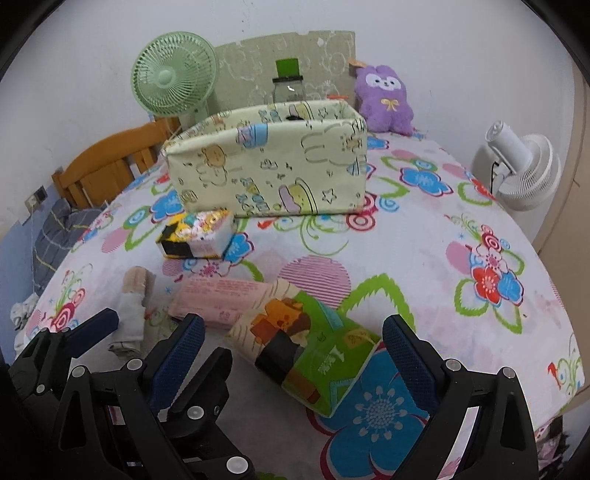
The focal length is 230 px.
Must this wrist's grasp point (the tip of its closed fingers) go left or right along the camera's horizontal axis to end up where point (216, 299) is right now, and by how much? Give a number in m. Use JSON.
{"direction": "left", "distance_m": 0.057}

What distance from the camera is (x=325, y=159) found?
0.598 feet

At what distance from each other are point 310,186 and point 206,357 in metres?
0.167

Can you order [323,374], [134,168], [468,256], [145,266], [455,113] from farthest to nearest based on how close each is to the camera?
[134,168], [455,113], [145,266], [468,256], [323,374]

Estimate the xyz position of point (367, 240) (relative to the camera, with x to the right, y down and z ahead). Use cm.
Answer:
(6.7, -1.1, 19.7)

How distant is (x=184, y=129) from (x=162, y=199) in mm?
457

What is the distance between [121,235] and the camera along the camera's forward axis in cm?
25.9

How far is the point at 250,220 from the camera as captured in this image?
0.773 feet

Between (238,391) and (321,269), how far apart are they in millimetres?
109

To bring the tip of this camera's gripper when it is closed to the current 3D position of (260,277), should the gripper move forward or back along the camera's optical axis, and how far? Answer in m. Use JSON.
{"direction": "forward", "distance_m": 0.052}

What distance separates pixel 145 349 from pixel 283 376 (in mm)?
119

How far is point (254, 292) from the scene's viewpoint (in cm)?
16.0

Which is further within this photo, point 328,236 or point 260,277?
point 328,236

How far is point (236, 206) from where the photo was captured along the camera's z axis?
22.6 centimetres

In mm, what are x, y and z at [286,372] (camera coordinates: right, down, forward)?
(-3, 58, 100)

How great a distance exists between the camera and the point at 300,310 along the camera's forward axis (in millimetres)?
121

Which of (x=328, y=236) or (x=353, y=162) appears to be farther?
(x=328, y=236)

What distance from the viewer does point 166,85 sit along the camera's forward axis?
0.324 metres

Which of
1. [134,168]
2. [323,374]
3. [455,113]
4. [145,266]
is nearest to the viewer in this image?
[323,374]

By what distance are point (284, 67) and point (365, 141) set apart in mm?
392

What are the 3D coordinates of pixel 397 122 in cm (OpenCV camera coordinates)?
(24.1, -30.2, 42.1)

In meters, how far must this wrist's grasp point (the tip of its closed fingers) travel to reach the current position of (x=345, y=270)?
0.066

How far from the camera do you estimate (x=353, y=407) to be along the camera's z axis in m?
0.103

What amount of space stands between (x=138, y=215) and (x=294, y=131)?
27.8cm

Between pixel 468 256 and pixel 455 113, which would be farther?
pixel 455 113

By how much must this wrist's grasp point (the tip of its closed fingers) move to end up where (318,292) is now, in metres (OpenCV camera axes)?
(0.017, -0.008, 0.034)

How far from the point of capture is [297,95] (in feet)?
1.390
